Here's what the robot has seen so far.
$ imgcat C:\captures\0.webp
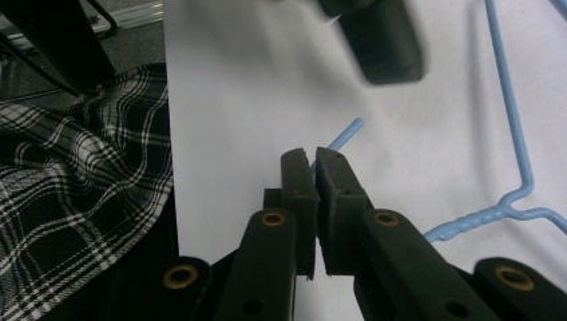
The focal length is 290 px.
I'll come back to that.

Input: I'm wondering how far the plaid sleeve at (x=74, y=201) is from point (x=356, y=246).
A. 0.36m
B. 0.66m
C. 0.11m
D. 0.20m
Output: D
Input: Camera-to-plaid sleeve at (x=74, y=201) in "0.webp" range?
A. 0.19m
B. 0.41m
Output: A
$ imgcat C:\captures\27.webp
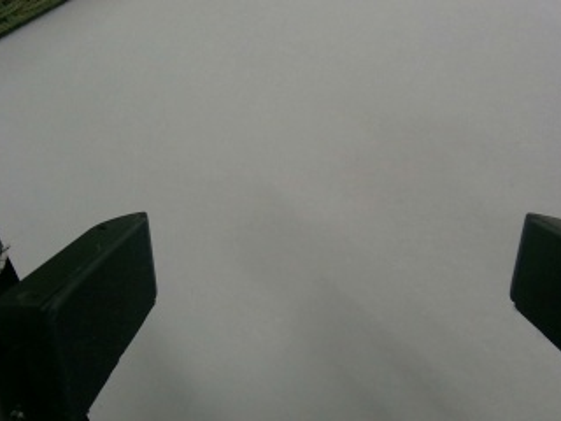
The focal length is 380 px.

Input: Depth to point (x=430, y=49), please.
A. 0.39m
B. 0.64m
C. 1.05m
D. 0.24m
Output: D
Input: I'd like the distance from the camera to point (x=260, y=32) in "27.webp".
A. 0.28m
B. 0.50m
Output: A
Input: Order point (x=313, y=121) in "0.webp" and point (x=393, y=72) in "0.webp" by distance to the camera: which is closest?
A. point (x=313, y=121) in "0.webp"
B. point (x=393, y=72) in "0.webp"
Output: B
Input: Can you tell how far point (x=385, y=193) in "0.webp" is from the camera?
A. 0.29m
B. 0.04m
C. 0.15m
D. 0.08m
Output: C
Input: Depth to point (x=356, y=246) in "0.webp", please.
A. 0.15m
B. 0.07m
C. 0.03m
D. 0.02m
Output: B
